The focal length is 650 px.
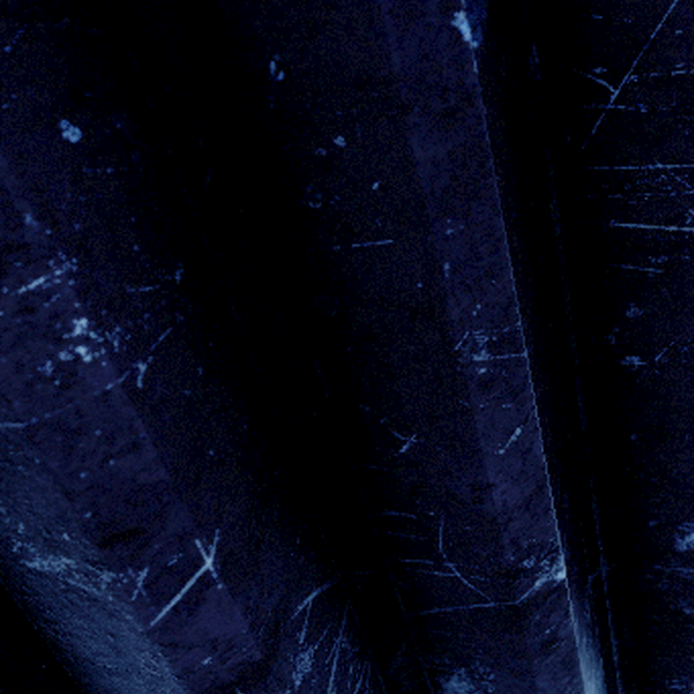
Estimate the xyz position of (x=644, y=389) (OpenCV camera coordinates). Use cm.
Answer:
(55, 7, 125)

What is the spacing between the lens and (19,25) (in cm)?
56

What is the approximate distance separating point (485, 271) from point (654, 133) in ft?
1.24

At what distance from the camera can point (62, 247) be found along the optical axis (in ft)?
2.03

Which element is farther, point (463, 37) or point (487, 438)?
point (487, 438)

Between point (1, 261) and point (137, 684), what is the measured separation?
0.65m

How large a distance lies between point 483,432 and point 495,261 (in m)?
0.26

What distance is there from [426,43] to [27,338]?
52cm

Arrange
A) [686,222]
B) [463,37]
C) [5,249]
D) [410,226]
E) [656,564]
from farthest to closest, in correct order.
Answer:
[656,564], [686,222], [410,226], [463,37], [5,249]

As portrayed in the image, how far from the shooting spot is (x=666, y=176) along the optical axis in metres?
1.00

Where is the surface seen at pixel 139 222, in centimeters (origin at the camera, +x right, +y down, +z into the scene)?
(-23, -14, 71)

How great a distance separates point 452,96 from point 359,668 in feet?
3.29

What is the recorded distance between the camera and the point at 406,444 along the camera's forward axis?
102cm

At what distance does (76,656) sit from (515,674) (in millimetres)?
783

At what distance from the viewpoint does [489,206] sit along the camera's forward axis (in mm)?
809

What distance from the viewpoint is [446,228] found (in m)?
0.79

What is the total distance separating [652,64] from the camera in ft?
2.97

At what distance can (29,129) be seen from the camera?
58 centimetres

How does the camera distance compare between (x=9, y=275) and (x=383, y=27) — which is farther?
(x=383, y=27)

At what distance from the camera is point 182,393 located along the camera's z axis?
2.58ft

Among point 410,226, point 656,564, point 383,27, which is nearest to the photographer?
point 383,27

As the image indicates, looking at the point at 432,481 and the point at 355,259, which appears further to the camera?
the point at 432,481

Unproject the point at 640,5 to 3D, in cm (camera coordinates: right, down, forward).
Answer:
(41, -48, 86)
